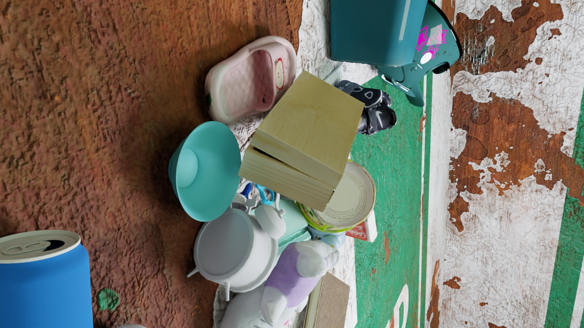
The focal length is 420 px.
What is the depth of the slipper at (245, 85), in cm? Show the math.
Edges: (208, 110), (295, 52)
Real span parallel to the image plane ≈ 15.2 cm
Span in pixels = √((295 − 208)² + (110 − 52)²) = 105 px
Depth = focal length × real span / span in pixels = 420 × 15.2 / 105 = 60.8 cm
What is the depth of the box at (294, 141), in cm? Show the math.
Edges: (333, 86), (278, 193)
Real span parallel to the image plane ≈ 17.8 cm
Span in pixels = √((333 − 278)² + (193 − 86)²) = 120 px
Depth = focal length × real span / span in pixels = 420 × 17.8 / 120 = 62.3 cm
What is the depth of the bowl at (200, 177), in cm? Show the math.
Edges: (206, 121), (205, 221)
Real span parallel to the image plane ≈ 12.4 cm
Span in pixels = √((206 − 205)² + (221 − 121)²) = 100 px
Depth = focal length × real span / span in pixels = 420 × 12.4 / 100 = 52.1 cm
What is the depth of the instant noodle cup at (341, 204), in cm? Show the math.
Edges: (309, 226), (369, 174)
Real span parallel to the image plane ≈ 14.2 cm
Span in pixels = √((369 − 309)² + (226 − 174)²) = 79 px
Depth = focal length × real span / span in pixels = 420 × 14.2 / 79 = 75.5 cm
